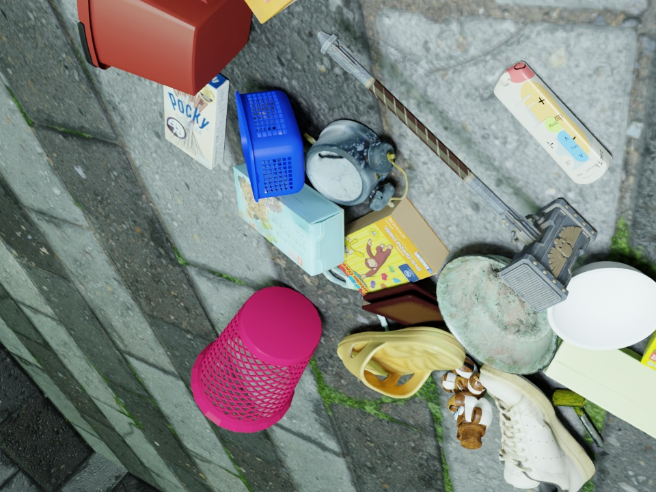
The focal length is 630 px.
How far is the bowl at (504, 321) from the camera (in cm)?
71.3
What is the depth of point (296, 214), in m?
0.739
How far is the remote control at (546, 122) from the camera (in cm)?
55.1
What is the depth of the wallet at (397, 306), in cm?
79.6
